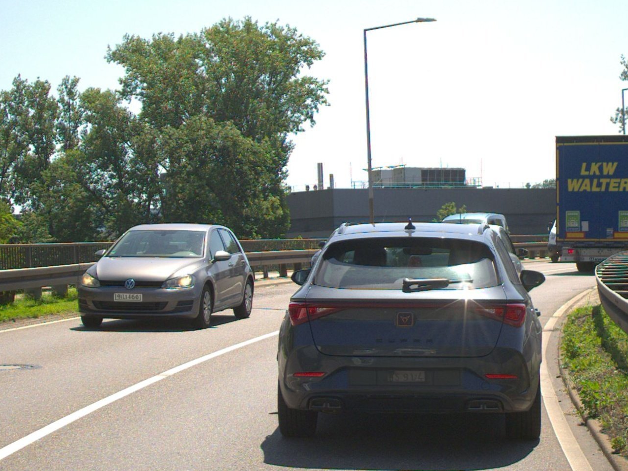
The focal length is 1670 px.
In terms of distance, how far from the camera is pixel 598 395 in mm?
11994

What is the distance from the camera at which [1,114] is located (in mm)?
32670

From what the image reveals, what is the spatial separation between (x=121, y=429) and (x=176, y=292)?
36.0ft

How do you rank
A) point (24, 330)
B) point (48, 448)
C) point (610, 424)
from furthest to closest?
point (24, 330)
point (610, 424)
point (48, 448)

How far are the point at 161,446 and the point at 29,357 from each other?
7208mm

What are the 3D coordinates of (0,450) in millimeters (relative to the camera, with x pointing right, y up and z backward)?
(-2018, -1373, -10798)

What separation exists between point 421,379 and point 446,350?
0.26 m

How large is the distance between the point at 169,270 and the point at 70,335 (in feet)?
7.37

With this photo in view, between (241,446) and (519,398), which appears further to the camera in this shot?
(241,446)

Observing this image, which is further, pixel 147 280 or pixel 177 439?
pixel 147 280

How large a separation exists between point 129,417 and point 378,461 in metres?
2.86

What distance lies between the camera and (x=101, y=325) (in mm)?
23421

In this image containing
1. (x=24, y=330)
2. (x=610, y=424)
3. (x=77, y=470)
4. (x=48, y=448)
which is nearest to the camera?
(x=77, y=470)

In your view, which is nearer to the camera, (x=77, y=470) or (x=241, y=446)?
(x=77, y=470)

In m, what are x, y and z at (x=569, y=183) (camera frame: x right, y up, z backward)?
(7.35, 1.49, -48.21)

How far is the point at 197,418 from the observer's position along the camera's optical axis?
12.5 meters

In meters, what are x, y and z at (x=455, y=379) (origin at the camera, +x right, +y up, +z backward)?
(0.82, -0.83, -9.72)

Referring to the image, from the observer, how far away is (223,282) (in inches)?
920

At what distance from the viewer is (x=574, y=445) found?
428 inches

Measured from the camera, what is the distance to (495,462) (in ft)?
33.8

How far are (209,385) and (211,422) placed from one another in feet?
9.51

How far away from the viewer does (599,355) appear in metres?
16.3

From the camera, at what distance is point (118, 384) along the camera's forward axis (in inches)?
592
